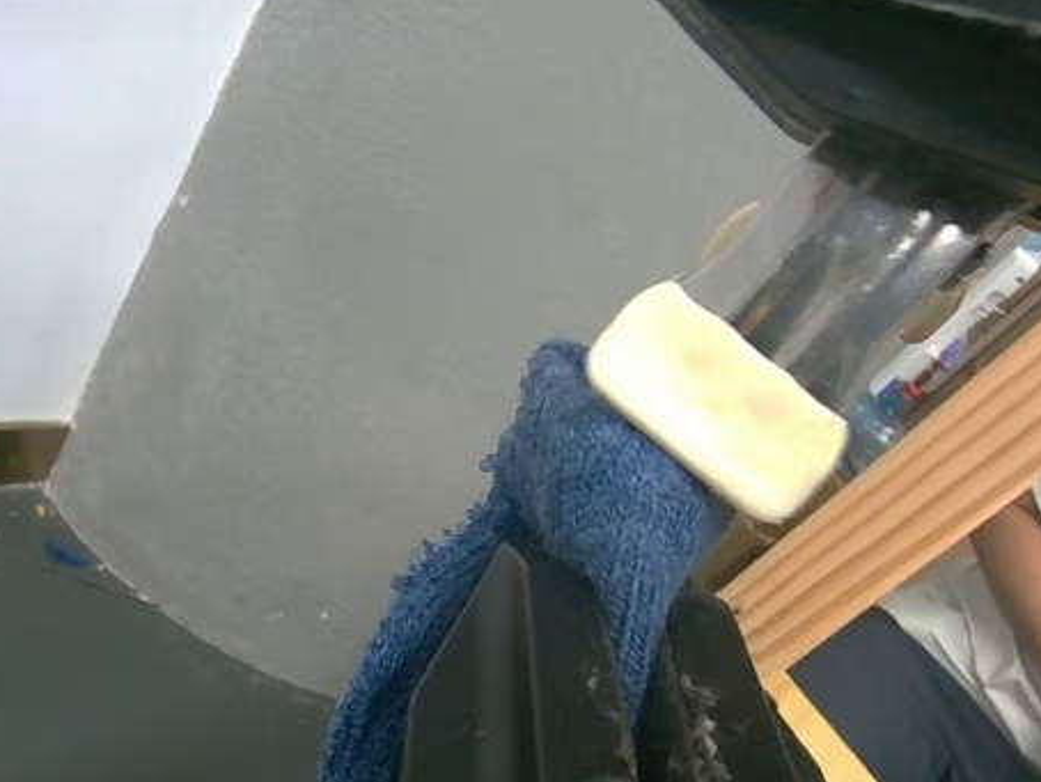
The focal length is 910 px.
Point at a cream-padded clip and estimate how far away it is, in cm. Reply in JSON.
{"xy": [732, 416], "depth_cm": 7.3}
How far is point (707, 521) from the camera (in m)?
0.075
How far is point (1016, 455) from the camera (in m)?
0.338
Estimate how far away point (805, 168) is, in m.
0.075
